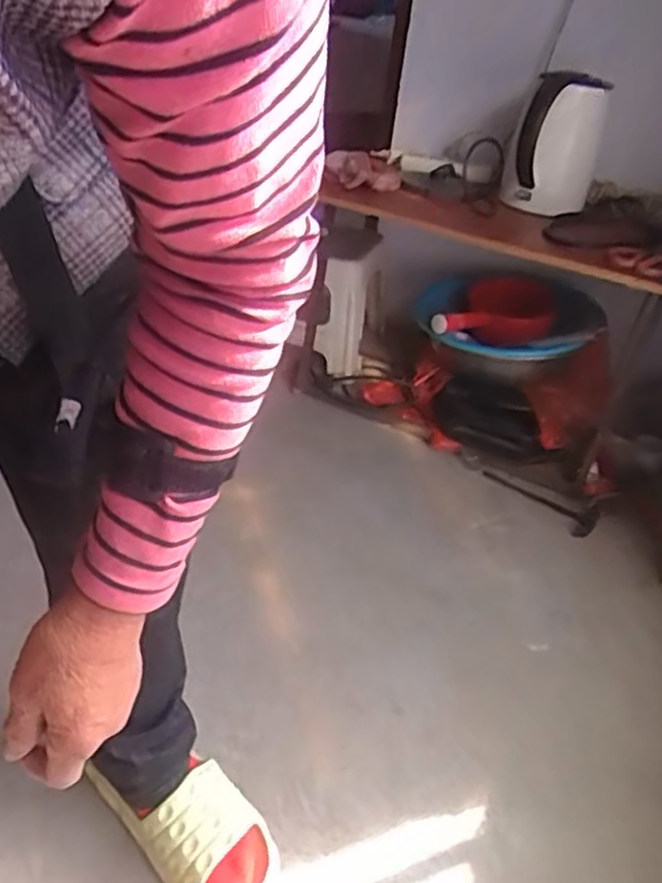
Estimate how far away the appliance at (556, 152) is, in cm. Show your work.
Edges: (573, 71), (537, 216)
Actual size: about 25.9 cm
Apparent size = sqrt((573 - 537)^2 + (216 - 71)^2) = 149 px
Focal length: about 720 px
Depth = focal length * actual size / apparent size = 720 * 25.9 / 149 = 125.2 cm
